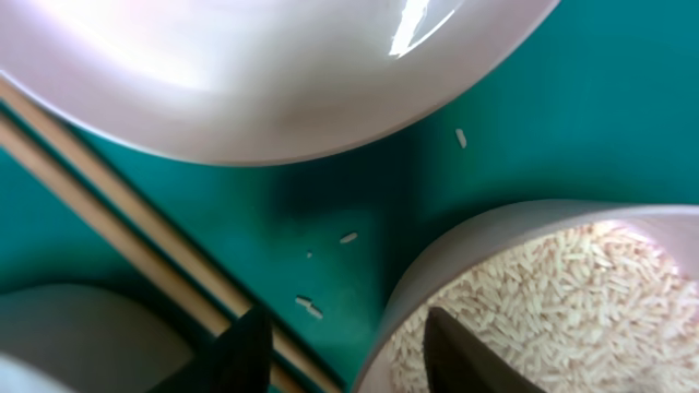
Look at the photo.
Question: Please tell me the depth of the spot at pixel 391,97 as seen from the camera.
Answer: 9.9cm

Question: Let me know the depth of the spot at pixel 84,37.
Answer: 10.5cm

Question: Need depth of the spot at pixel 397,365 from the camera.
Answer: 11.6cm

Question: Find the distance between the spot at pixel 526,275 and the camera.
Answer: 10.8cm

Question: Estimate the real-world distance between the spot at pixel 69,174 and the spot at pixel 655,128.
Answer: 19.0cm

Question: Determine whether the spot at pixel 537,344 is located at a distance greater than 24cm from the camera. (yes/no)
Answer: No

